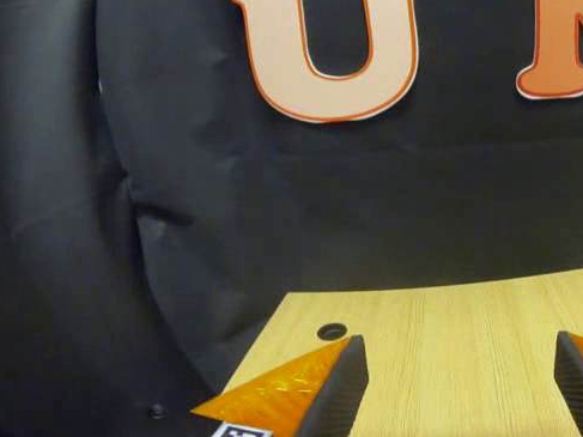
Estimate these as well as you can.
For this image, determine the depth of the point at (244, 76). About 570 mm.
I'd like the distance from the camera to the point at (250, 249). About 719 mm.
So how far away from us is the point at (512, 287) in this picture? About 608 mm.
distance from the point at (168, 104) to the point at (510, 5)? About 536 mm.
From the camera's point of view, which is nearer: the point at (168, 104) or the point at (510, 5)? The point at (510, 5).
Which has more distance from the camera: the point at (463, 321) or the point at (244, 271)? The point at (244, 271).
